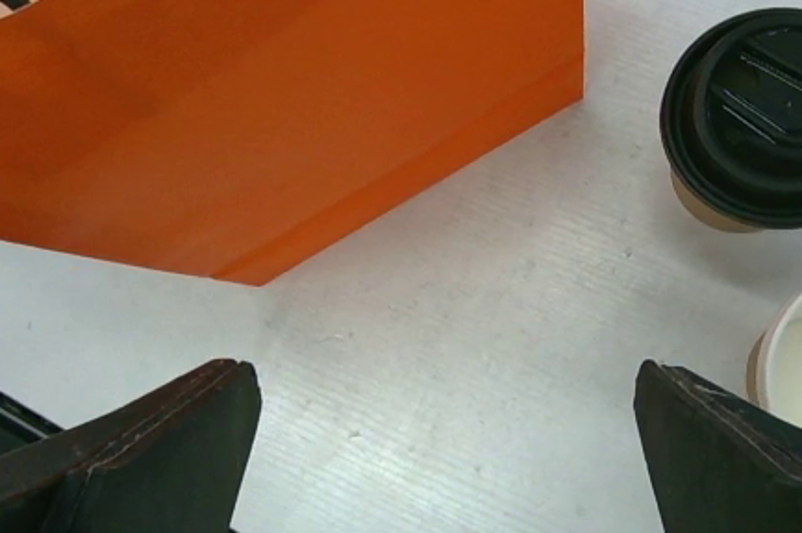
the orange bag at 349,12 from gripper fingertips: 4.3 inches
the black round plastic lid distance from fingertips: 7.6 inches
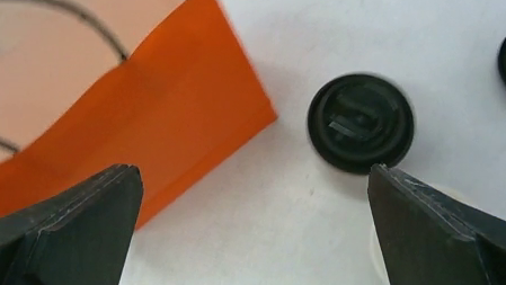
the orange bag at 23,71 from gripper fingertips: 8.5 inches
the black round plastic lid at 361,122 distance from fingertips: 9.0 inches
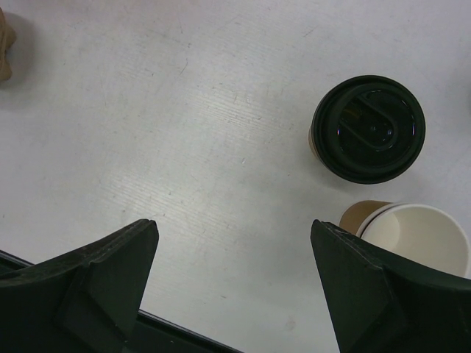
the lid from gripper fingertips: 5.7 inches
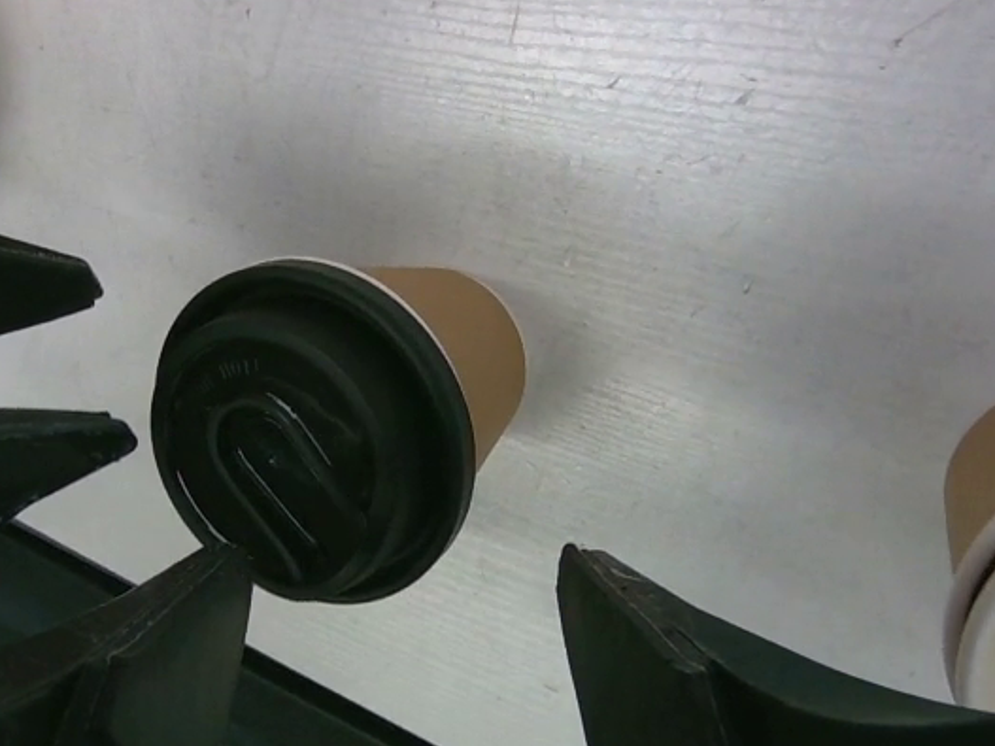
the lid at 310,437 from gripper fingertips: 1.2 inches
